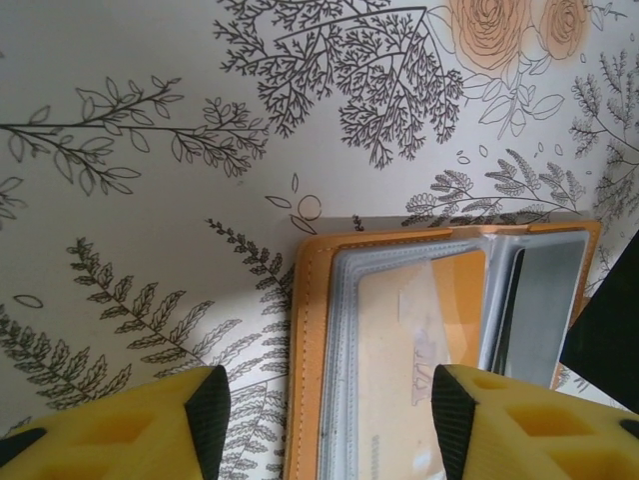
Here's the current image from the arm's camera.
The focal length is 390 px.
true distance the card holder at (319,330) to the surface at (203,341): 32 mm
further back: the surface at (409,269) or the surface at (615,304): the surface at (615,304)
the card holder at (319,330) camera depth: 113 mm
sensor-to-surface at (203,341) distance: 102 mm
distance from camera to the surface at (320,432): 120 mm
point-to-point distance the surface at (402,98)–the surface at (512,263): 76 mm
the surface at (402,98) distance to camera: 116 mm
